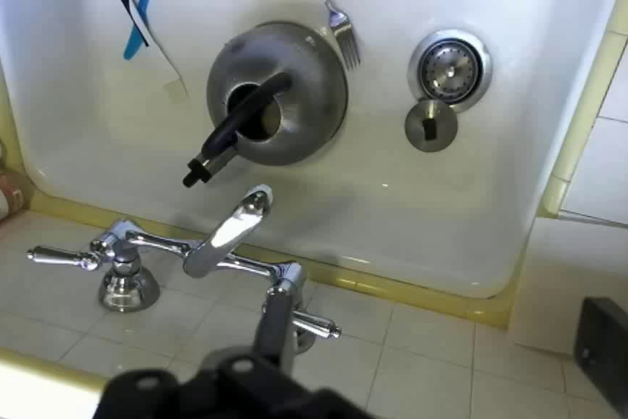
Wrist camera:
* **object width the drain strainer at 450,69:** 0.109 metres.
